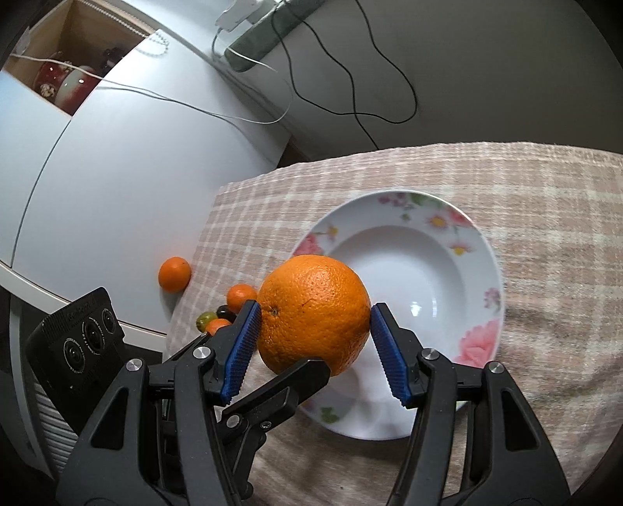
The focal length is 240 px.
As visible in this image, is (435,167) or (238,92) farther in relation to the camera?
(238,92)

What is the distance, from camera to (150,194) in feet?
1.298

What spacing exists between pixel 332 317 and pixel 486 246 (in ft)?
0.325

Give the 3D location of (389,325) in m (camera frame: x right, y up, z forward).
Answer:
(0.033, -0.034, 0.097)

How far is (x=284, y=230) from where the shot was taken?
0.289 m

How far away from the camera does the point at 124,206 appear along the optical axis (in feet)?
1.164

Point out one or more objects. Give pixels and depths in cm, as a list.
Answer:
- white cabinet [117, 175]: 33.5 cm

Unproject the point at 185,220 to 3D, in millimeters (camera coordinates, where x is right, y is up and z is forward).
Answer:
(-273, 54, 460)

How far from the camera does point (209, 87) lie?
45.3 centimetres

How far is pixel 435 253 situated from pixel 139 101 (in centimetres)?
57.8

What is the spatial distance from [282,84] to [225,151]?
21.1 cm

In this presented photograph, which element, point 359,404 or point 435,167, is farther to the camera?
point 435,167

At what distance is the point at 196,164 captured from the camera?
0.467 metres

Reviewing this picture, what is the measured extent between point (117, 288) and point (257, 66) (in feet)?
1.842

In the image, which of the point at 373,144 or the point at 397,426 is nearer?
the point at 397,426

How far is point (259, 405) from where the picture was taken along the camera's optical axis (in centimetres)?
8.4

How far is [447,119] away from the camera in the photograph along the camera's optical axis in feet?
1.358

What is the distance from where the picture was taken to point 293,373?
0.299ft
